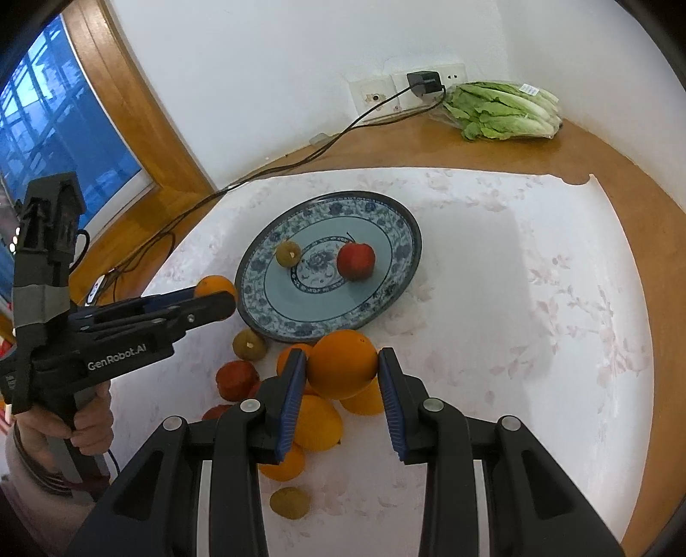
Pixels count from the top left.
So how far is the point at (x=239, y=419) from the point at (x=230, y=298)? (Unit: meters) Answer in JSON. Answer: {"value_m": 0.12}
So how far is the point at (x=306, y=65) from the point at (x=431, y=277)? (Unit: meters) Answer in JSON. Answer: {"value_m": 0.45}
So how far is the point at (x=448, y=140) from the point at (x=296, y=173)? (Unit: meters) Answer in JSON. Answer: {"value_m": 0.25}
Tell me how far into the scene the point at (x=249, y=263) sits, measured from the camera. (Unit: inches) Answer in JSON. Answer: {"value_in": 10}
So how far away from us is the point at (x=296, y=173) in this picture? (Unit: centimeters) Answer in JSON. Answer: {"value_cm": 40}
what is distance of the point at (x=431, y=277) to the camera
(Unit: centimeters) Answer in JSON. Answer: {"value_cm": 20}
